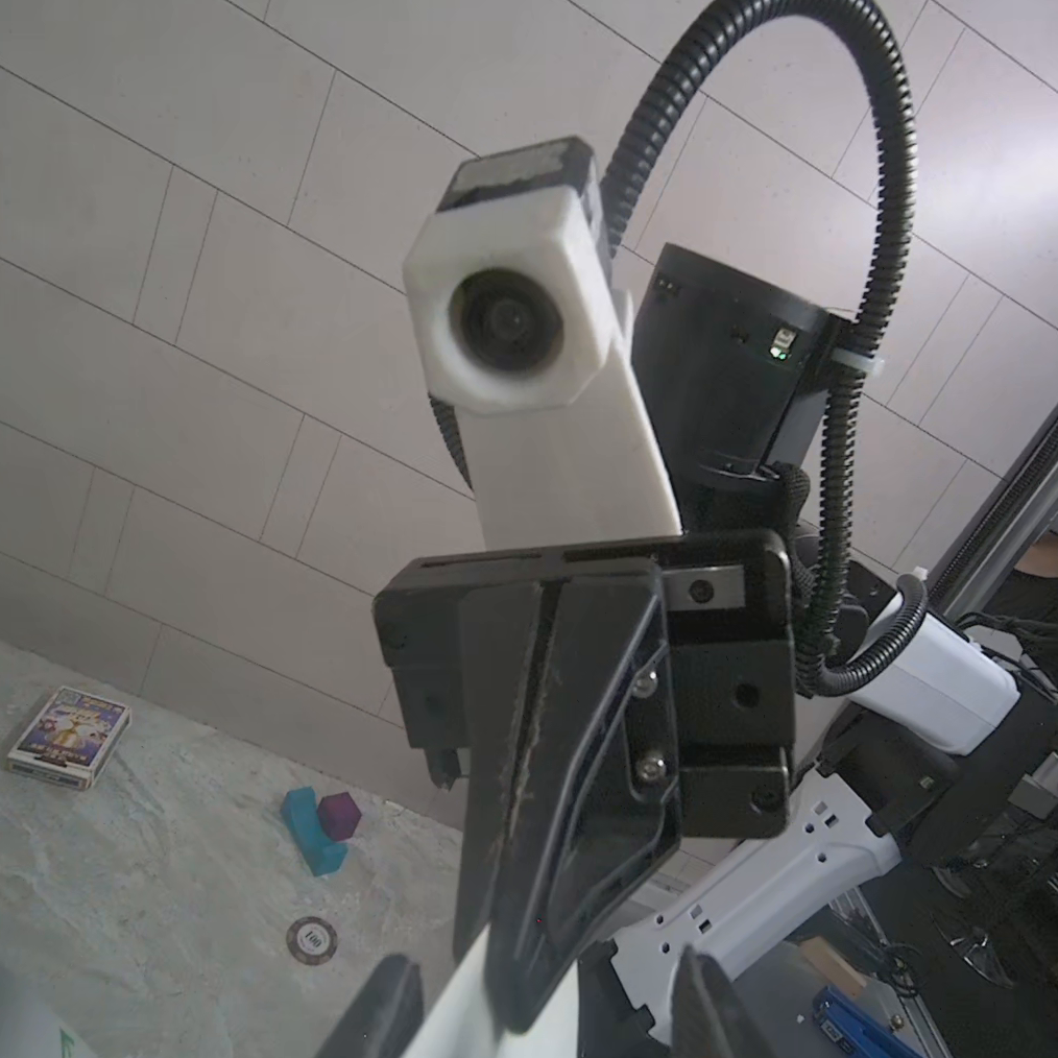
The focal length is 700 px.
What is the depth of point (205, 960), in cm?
50.0
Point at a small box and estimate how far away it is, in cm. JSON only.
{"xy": [61, 752], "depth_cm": 56.4}
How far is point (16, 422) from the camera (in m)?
0.63
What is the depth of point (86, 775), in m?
0.56
